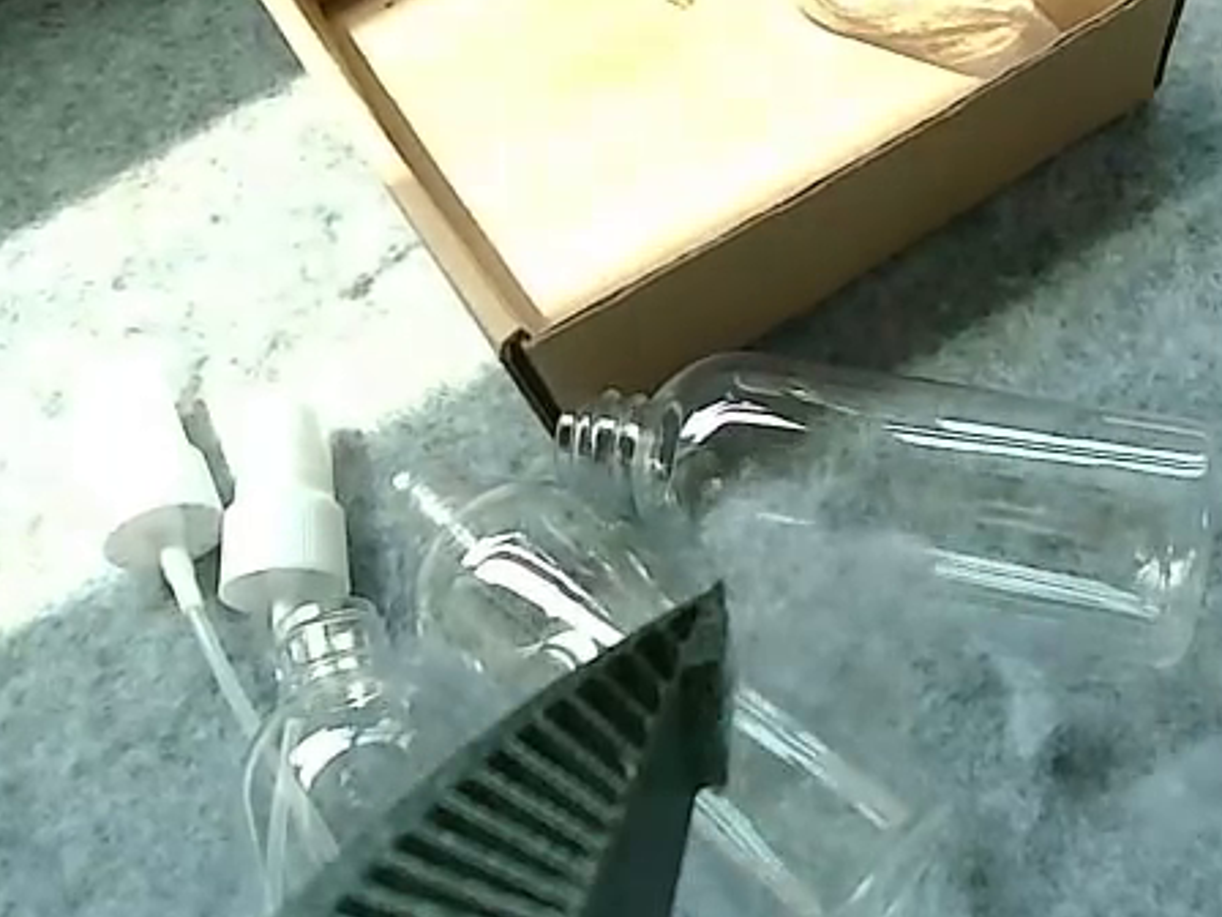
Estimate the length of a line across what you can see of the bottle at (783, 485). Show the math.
Real size ≈ 12.3 cm
Edge pixels: (556, 449), (1205, 552)
Apparent size = √((1205 − 556)² + (552 − 449)²) = 657 px
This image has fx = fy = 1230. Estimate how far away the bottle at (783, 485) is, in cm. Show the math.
Depth = focal length × real size / apparent size = 1230 × 12.3 / 657 = 23.0 cm
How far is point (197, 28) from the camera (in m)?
0.31
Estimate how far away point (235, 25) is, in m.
0.31
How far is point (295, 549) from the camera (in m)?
0.23
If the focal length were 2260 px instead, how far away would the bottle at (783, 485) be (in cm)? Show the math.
Depth = focal length × real size / apparent size = 2260 × 12.3 / 657 = 42.3 cm
